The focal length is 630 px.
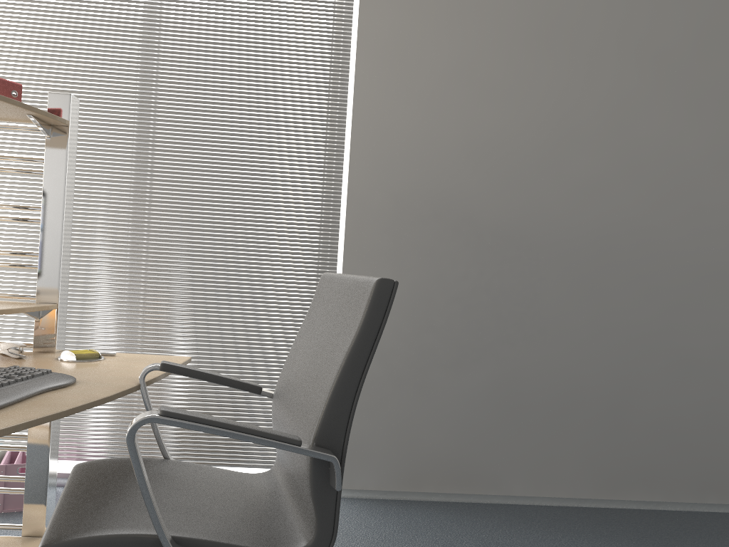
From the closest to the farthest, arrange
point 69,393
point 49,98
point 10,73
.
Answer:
point 69,393 → point 49,98 → point 10,73

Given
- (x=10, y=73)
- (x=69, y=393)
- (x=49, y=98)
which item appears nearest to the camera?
(x=69, y=393)

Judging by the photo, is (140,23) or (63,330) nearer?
(63,330)

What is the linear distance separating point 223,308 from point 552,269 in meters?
1.57

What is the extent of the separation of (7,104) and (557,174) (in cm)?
229

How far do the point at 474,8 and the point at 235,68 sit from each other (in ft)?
3.81

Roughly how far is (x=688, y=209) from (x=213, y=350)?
2.38 meters

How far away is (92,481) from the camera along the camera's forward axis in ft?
4.68

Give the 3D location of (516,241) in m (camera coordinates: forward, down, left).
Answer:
(3.00, -0.15, -0.72)

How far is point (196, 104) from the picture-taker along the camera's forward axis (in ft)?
9.73

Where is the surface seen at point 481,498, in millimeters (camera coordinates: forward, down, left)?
(2978, 1060, -552)

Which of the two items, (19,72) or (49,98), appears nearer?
(49,98)

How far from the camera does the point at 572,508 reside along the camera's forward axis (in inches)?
117

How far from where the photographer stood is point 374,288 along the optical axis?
1291 millimetres

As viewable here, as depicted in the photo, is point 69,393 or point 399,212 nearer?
point 69,393

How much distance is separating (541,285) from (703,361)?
884mm

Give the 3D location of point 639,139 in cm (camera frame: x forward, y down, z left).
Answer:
(304, -65, -132)

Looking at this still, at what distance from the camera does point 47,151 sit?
2.02 m

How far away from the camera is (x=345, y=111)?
9.89 feet

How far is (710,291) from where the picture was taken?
121 inches

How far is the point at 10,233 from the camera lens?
291cm

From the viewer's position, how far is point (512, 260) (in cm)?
300

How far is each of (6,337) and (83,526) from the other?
2075mm
